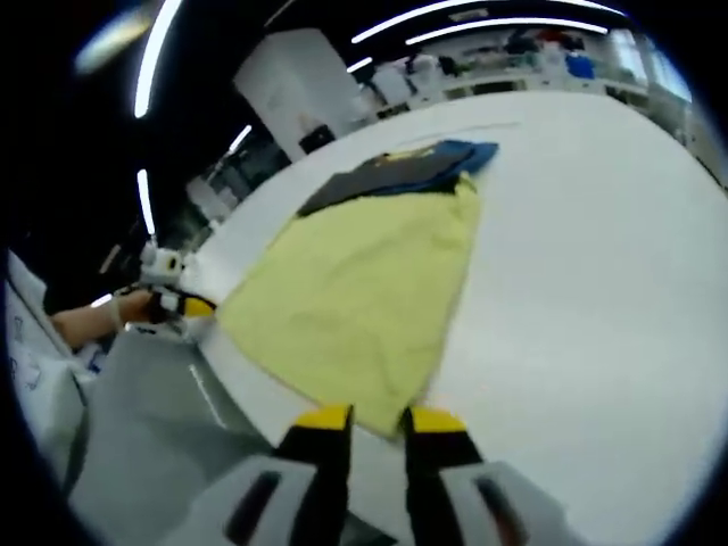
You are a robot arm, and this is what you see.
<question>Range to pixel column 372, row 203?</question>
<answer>~30.5 cm</answer>
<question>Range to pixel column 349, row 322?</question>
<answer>~18.4 cm</answer>
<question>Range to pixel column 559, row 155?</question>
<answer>~20.0 cm</answer>
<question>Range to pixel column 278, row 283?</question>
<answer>~28.9 cm</answer>
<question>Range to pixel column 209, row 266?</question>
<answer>~64.0 cm</answer>
